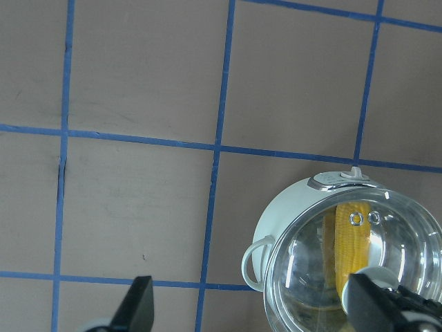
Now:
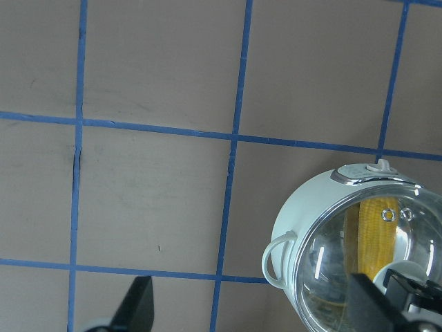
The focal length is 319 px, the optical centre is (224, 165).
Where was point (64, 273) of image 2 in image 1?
[48, 284]
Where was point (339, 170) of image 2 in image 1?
[315, 177]
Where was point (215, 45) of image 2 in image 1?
[198, 60]
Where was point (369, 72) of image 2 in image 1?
[344, 87]
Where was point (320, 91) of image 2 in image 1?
[298, 104]
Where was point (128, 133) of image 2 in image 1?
[113, 143]
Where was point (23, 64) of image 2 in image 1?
[9, 76]
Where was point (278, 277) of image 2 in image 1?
[258, 281]
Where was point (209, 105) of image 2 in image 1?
[193, 117]
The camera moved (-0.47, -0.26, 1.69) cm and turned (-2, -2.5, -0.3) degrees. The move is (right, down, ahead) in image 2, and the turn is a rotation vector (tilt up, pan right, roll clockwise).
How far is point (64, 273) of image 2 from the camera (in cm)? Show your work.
Match in image 1: (48, 284)
Lens distortion: small
Corrected for the turn = (48, 284) rotated by (2, 2.5, 0.3) degrees = (67, 268)
Shift in y = 268 - 273 = -5 px, too small to triangulate
Estimated depth ≈ 52.5 cm
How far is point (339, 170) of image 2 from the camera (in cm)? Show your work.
Match in image 1: (315, 177)
Lens distortion: small
Corrected for the turn = (315, 177) rotated by (2, 2.5, 0.3) degrees = (330, 166)
Shift in x = 330 - 339 = -9 px, too small to triangulate
Estimated depth ≈ 45.3 cm
